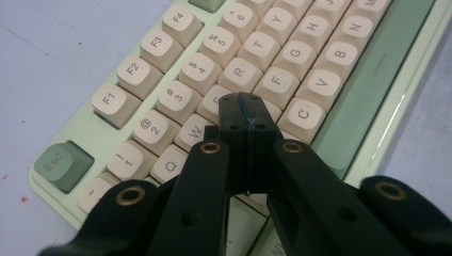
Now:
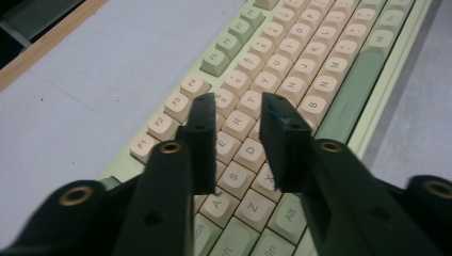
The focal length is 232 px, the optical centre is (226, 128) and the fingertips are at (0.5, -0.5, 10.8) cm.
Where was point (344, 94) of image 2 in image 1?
[382, 41]
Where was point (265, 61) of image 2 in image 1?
out of view
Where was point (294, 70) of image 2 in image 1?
[316, 7]
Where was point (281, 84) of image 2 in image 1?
[298, 26]
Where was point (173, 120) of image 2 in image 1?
[152, 67]
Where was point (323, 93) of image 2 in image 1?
[354, 39]
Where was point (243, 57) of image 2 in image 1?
out of view
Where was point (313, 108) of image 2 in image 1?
[341, 58]
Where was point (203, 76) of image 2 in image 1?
[193, 10]
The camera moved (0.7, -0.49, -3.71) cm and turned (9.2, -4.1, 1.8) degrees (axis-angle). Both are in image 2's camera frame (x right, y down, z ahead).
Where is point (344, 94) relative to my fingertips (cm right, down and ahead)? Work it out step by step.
In image 1: (382, 41)
Lens distortion: small
Without the rotation = (382, 41) rotated by (-9.2, 4.1, -1.8) degrees = (397, 73)
Disparity in x = 397 - 344 = 53 px
Pixels from centre = 397 - 226 = 171 px
Depth = (focal length × move right - pixels from centre × move ahead) / disparity = (232 × 0.7 - 171 × (-3.71)) / 53 = (162.4 - (-634.41)) / 53 = 796.81 / 53 = 15.0 cm
Right of the camera = (x - centre x) × depth / focal length = (344 - 226) × 15.0 / 232 = 7.6 cm
Down from the camera = (y - centre y) × depth / focal length = (94 - 128) × 15.0 / 232 = -2.2 cm
From the fingertips = (right, down, depth) - fingertips = (7.6, -2.2, 15.0) - (0.5, -0.5, 10.8) = (7.1, -1.7, 4.2) cm
Would the fingertips close on that exact spot? no
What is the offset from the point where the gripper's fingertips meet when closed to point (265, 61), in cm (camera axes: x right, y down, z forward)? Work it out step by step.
In image 1: out of view, so can't triangulate
Depth ≈ 17.9 cm
Right of the camera = (x - centre x) × depth / focal length = (265 - 226) × 17.9 / 232 = 3.0 cm
Down from the camera = (y - centre y) × depth / focal length = (61 - 128) × 17.9 / 232 = -5.2 cm
From the fingertips = (right, down, depth) - fingertips = (3.0, -5.2, 17.9) - (0.5, -0.5, 10.8) = (2.5, -4.7, 7.1) cm
Would the fingertips close on that exact spot? no
